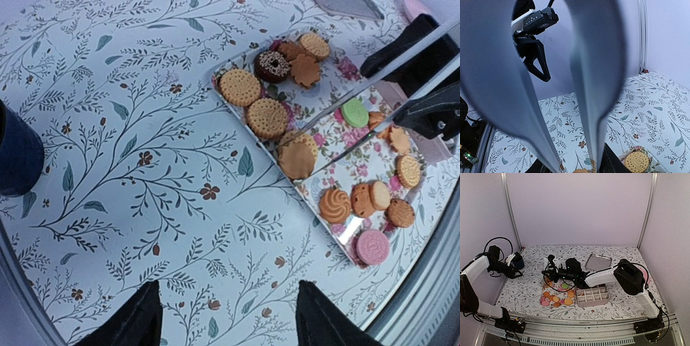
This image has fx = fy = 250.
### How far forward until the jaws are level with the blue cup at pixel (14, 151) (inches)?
3.7 in.

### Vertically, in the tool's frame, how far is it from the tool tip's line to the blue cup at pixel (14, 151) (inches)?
Up by 1.2 in.

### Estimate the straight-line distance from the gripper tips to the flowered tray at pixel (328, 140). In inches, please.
9.5 in.

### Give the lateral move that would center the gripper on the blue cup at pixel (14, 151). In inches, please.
Left by 7.7 in.

